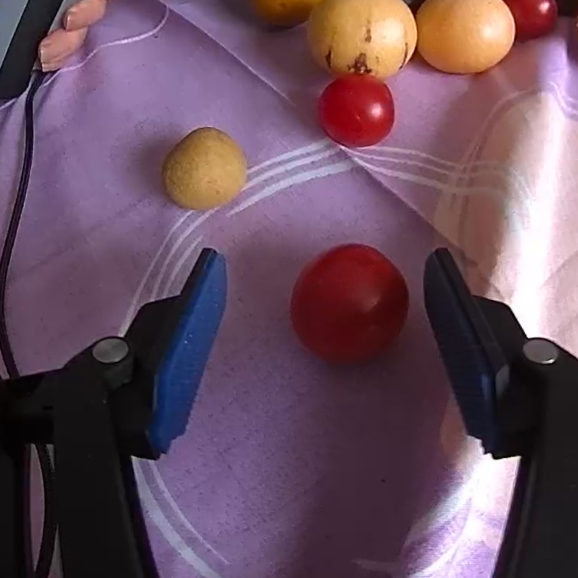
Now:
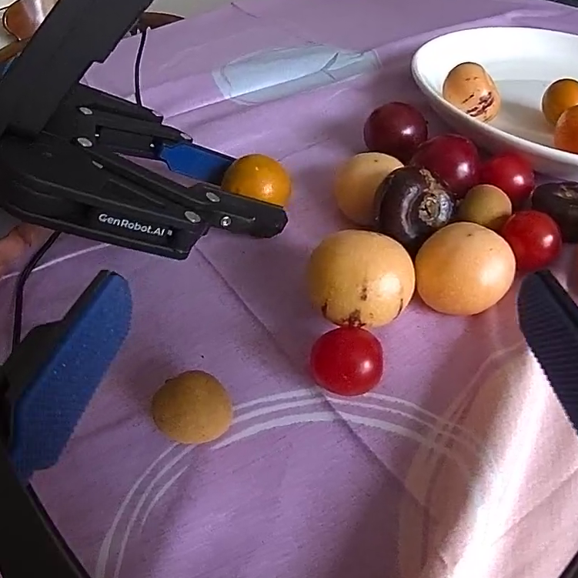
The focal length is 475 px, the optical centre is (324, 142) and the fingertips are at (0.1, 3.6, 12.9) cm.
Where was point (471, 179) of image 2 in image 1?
out of view
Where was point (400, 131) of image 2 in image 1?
out of view
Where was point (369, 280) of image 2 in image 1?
[373, 21]
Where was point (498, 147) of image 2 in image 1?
out of view
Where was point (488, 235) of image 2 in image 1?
out of view
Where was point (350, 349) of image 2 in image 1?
[360, 94]
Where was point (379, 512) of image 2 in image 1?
[412, 257]
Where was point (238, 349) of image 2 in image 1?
[248, 114]
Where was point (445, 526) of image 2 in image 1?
[487, 261]
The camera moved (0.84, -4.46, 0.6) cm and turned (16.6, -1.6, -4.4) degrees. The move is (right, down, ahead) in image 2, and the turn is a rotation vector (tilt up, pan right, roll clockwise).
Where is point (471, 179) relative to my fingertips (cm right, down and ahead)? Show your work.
Match in image 1: out of view, so can't triangulate
Estimated depth ≈ 24.9 cm
Right of the camera ≈ 8.0 cm
Down from the camera ≈ 2.0 cm
From the fingertips = (right, down, depth) - fingertips = (8.0, 2.0, 24.9) - (0.1, 3.6, 12.9) = (7.9, -1.6, 12.0) cm
Between the fingers? no
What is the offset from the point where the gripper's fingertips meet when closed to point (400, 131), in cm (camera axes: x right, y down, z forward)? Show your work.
Match in image 1: out of view, so can't triangulate
Estimated depth ≈ 29.1 cm
Right of the camera = (x - centre x) × depth / focal length = (400 - 324) × 29.1 / 475 = 4.7 cm
Down from the camera = (y - centre y) × depth / focal length = (131 - 142) × 29.1 / 475 = -0.7 cm
From the fingertips = (right, down, depth) - fingertips = (4.7, -0.7, 29.1) - (0.1, 3.6, 12.9) = (4.6, -4.3, 16.2) cm
Between the fingers? no
